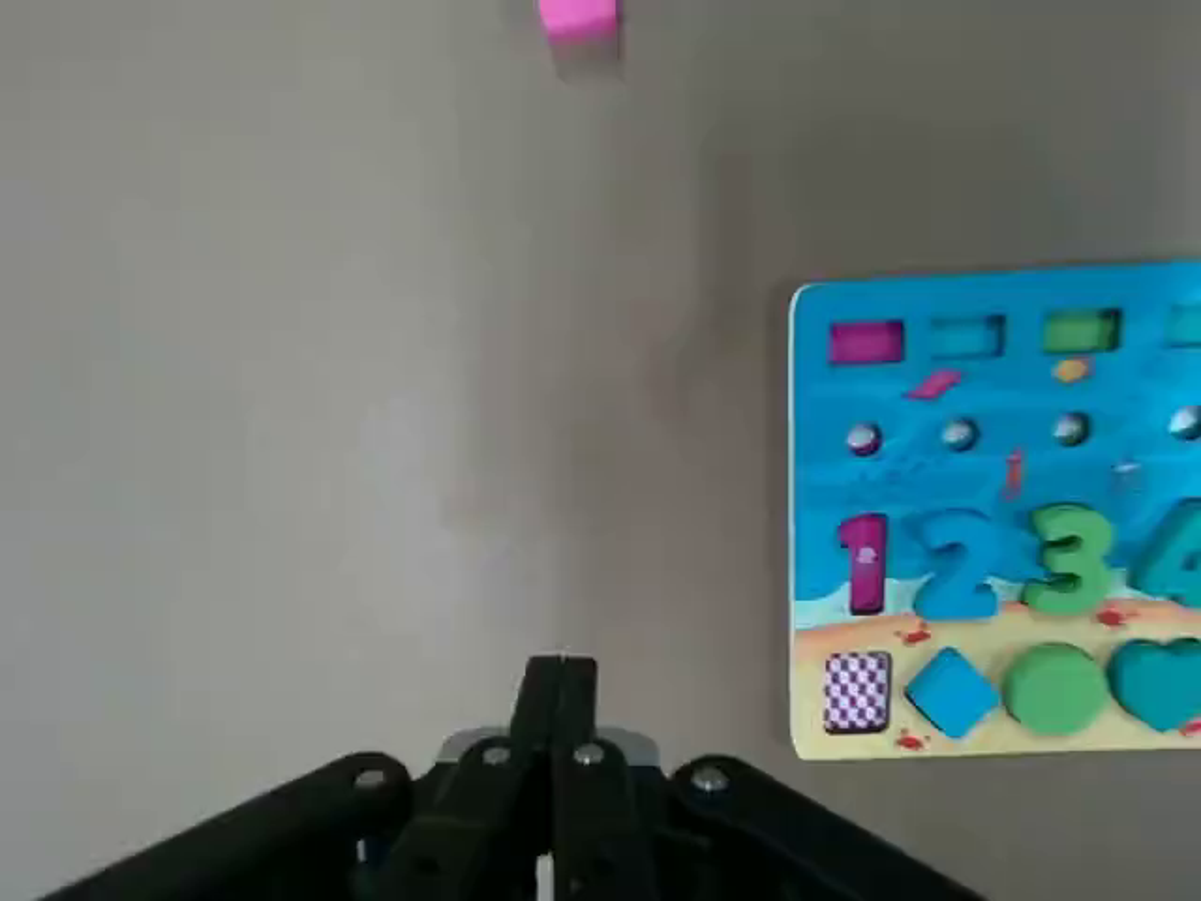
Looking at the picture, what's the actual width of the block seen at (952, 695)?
2.8 cm.
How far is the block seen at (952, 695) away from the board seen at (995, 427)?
9.9 cm.
